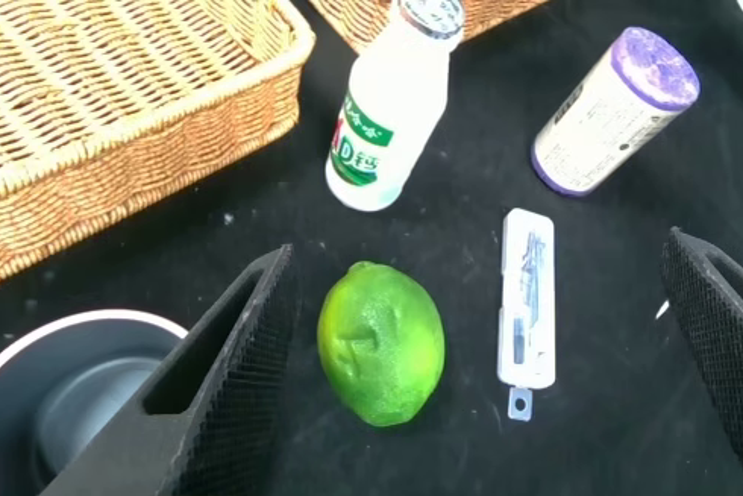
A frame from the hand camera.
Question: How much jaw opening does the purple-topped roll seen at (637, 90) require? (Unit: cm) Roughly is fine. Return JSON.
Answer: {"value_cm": 6}

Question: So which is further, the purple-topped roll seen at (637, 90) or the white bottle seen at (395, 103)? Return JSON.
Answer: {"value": "purple-topped roll"}

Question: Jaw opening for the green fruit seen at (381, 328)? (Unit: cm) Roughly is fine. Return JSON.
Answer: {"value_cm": 7}

